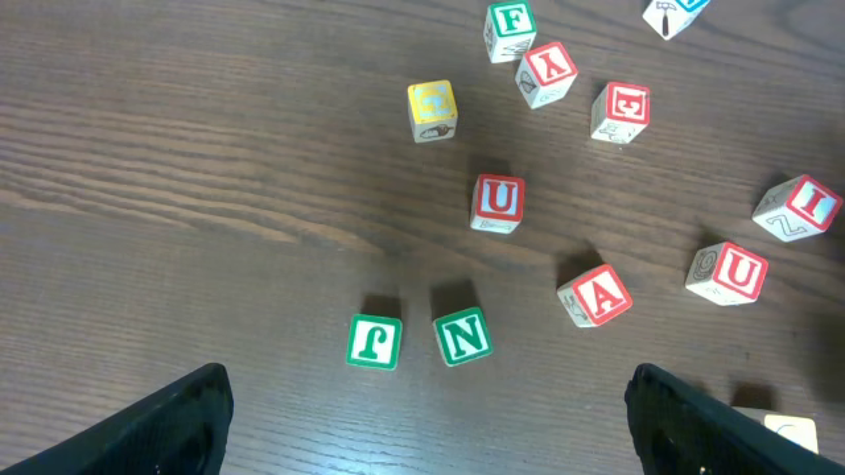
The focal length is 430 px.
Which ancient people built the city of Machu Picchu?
The Inca
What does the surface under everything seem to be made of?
It seems to be made of dark brown wood, with a visible grain.
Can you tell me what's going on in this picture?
A number of small letter cubes are scattered over a dark wooden surface, seen from above. Their letters are in colours such as red, green, yellow and blue. Two dark gripper fingers reach in from the bottom of the view.
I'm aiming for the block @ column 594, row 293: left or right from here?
right
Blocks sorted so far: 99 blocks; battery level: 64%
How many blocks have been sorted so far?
So far, 99 blocks have been sorted.
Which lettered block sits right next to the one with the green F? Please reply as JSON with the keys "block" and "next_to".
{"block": "block with a red Y", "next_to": "block with a green F"}
